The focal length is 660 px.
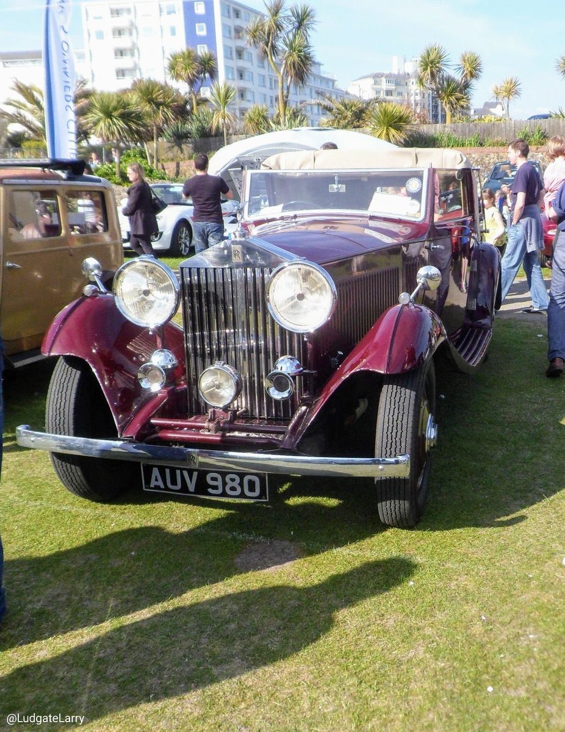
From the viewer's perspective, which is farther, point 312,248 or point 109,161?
point 109,161

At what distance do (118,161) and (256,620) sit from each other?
24005 mm

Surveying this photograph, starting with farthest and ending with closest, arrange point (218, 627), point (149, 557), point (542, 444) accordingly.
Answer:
point (542, 444) → point (149, 557) → point (218, 627)

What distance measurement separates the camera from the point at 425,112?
32.5m

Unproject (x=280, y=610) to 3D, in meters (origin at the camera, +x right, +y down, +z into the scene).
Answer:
(-0.01, 0.95, 2.57)

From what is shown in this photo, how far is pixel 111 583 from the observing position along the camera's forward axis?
2.81 meters

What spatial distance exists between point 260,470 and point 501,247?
8628mm

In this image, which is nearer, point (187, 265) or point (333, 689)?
point (333, 689)

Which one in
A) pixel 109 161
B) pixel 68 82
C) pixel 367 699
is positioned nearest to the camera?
pixel 367 699

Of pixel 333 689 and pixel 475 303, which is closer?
pixel 333 689

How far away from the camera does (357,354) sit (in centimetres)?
301

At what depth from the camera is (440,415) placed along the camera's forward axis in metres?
4.63

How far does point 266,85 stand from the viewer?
262 ft

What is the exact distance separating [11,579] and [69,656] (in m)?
0.67

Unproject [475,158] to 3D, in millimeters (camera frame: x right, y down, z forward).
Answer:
(7449, -8014, 25500)

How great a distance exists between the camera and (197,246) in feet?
28.7

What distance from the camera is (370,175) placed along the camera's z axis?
4363 millimetres

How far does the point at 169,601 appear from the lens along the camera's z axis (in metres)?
2.66

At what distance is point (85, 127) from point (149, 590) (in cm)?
3279

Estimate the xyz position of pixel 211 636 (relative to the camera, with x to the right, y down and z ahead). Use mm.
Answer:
(-262, 997, 2436)

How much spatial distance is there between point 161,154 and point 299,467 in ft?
118

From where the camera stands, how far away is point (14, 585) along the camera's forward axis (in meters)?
2.83

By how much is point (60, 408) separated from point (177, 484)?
0.76 metres
